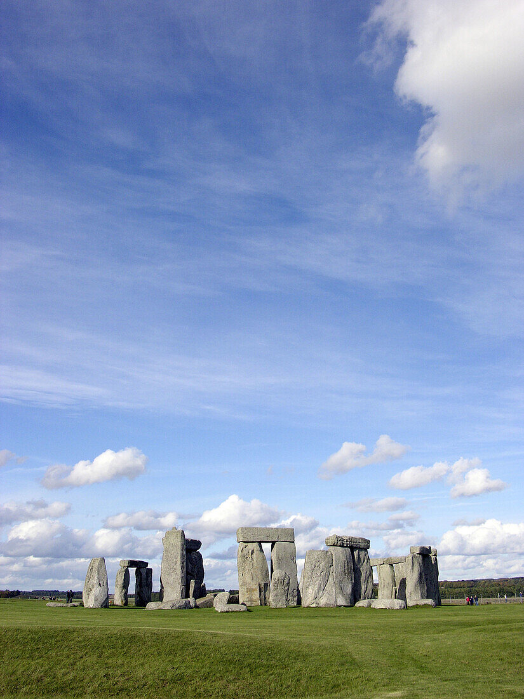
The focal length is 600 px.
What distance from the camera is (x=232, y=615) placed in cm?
2105

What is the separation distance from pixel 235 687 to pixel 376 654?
12.6ft

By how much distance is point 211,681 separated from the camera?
12438 millimetres

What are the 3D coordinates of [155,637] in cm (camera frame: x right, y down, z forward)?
(-250, 676, 1411)

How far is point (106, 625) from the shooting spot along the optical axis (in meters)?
15.6

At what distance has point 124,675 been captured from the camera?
12.5 meters

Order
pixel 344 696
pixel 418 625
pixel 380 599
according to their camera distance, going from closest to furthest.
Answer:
pixel 344 696
pixel 418 625
pixel 380 599

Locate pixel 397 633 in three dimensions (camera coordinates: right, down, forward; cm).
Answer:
(369, 774, 1639)

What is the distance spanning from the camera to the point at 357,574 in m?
26.0

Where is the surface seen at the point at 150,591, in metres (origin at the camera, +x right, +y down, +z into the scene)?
(-5.78, 12.50, 31.12)

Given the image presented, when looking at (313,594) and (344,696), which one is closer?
(344,696)

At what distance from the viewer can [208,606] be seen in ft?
81.3

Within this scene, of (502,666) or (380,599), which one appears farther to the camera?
(380,599)

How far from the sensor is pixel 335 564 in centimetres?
2483

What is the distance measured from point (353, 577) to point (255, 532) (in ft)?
16.2

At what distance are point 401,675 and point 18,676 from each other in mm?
8064

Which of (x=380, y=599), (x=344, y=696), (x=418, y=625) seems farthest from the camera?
(x=380, y=599)

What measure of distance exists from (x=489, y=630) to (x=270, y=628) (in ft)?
19.5

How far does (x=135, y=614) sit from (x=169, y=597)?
570 cm

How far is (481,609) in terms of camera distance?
931 inches

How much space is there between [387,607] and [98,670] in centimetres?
1308

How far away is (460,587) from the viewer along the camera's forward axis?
69.8 meters

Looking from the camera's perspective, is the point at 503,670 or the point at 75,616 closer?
the point at 503,670
